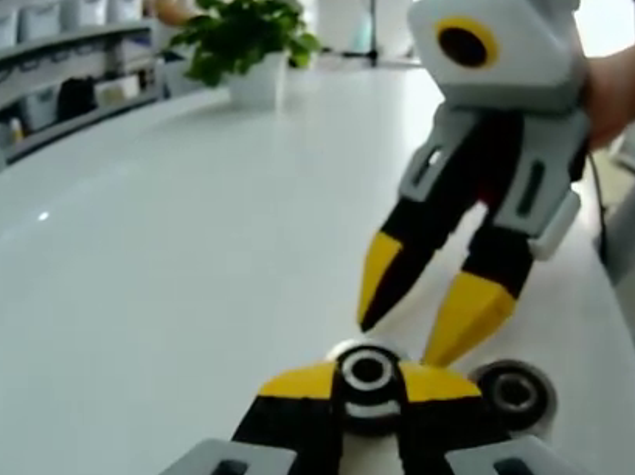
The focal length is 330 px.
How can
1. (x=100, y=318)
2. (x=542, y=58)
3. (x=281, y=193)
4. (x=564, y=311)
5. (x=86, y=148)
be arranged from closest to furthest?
(x=542, y=58) < (x=564, y=311) < (x=100, y=318) < (x=281, y=193) < (x=86, y=148)

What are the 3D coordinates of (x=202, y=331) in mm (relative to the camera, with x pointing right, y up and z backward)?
(-65, -53, -174)

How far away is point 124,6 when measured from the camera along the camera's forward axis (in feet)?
4.94

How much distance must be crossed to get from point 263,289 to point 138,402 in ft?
0.34

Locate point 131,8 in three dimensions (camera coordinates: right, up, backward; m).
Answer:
(-1.321, 1.462, -1.558)

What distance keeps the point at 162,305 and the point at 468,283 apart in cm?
17.5

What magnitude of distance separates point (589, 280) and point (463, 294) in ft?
0.47

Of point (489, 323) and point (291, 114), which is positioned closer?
point (489, 323)

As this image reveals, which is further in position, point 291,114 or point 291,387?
point 291,114

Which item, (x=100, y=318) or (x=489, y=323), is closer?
(x=489, y=323)

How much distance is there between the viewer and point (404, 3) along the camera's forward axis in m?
3.98

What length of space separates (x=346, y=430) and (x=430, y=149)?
14.3 centimetres

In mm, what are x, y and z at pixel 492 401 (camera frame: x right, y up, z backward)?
(65, -65, -103)

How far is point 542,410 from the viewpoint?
0.09m

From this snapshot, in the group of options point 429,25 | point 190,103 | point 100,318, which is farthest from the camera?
point 190,103

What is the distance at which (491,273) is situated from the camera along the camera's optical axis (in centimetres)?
11.4

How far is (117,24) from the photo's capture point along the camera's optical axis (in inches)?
59.63

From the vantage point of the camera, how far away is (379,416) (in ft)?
0.36

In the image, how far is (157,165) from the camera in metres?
0.43

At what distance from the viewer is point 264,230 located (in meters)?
0.26

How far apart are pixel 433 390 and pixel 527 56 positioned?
125 mm

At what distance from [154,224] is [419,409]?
27.7 centimetres

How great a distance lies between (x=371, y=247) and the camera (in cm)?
16.5
